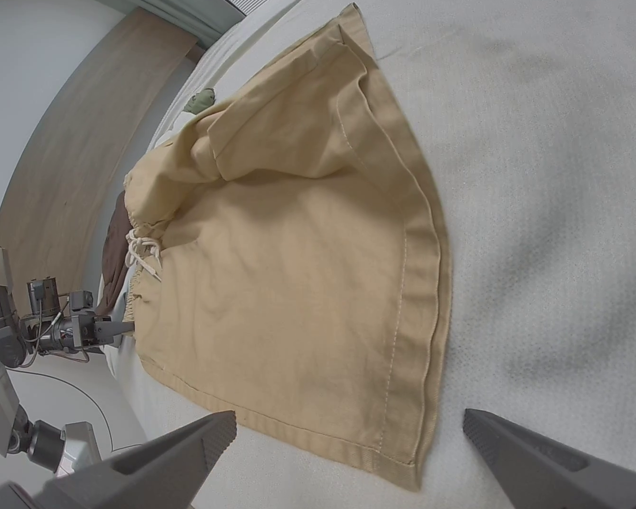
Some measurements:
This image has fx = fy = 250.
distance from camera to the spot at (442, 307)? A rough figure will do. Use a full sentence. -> Seen from the camera, the spot at (442, 307) lies at a depth of 4 in.
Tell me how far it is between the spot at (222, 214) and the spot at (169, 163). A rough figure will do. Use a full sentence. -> In the real scene, the spot at (222, 214) and the spot at (169, 163) are separated by 3 in, point to point.
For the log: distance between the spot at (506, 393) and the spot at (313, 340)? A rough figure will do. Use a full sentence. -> The actual distance between the spot at (506, 393) and the spot at (313, 340) is close to 4 in.
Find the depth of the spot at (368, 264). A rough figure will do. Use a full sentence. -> The distance between the lens and the spot at (368, 264) is 5 in.
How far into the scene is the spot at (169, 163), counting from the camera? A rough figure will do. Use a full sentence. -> Relative to the camera, the spot at (169, 163) sits at a depth of 9 in.
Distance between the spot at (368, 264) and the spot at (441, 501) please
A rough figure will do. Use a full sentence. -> The spot at (368, 264) and the spot at (441, 501) are 5 in apart.
